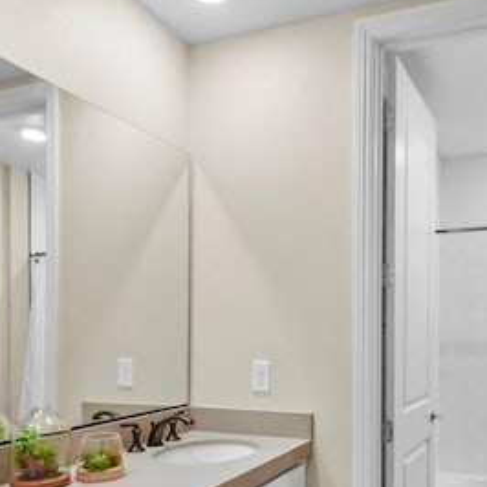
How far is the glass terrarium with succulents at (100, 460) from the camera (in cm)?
162.8
